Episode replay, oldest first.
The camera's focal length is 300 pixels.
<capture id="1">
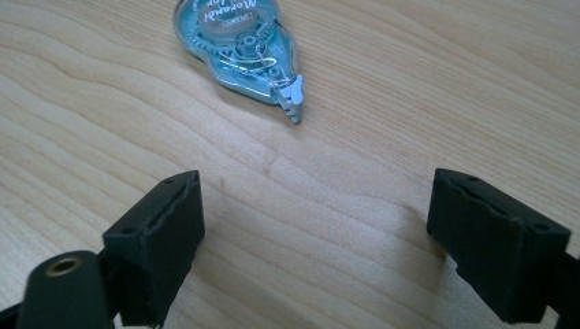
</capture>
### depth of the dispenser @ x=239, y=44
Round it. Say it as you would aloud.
five inches

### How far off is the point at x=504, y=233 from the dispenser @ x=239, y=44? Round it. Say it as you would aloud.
five inches

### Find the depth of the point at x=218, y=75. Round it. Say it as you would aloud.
five inches

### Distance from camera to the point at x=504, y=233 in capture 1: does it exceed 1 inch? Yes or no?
yes

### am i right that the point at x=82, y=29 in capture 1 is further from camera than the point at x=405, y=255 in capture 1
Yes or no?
yes

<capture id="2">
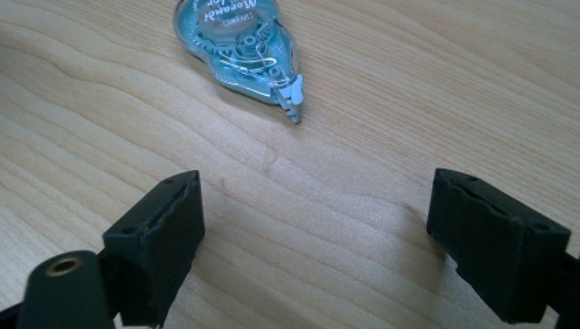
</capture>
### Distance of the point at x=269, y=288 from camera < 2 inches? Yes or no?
no

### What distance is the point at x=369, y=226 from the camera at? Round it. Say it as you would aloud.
four inches

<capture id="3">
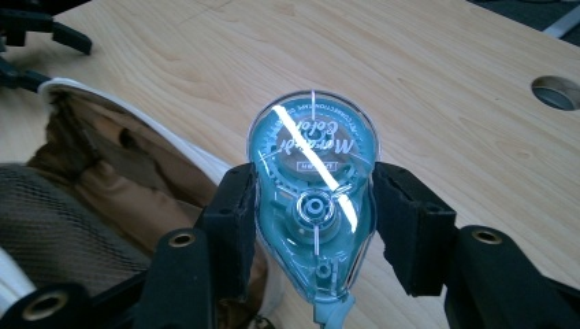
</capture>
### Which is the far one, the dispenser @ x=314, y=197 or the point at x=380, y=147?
the point at x=380, y=147

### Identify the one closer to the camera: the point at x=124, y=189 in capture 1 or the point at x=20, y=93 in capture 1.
the point at x=124, y=189 in capture 1

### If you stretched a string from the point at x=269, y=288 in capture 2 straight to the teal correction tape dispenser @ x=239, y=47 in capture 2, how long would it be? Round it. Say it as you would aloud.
four inches

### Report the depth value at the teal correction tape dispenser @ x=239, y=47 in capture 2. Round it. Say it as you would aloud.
five inches

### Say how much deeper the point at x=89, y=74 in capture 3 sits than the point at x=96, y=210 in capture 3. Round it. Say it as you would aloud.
four inches

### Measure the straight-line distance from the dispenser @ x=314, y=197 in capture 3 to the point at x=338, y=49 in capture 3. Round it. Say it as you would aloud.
twelve inches

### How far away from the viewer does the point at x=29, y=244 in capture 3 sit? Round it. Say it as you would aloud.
seven inches

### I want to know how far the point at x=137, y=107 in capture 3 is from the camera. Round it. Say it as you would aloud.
thirteen inches

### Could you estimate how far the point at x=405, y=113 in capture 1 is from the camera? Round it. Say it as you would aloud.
five inches

